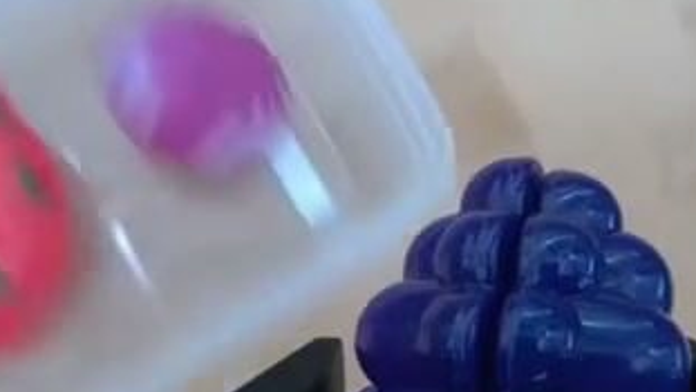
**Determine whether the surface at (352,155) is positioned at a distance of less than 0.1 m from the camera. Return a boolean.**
false

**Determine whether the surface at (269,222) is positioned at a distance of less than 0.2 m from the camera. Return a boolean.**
false

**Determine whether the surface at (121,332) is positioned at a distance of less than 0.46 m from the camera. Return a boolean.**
true

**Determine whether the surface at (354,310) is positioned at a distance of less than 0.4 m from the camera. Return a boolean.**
true

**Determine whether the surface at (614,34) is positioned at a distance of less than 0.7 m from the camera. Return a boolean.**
true

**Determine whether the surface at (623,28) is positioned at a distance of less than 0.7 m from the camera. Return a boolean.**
true

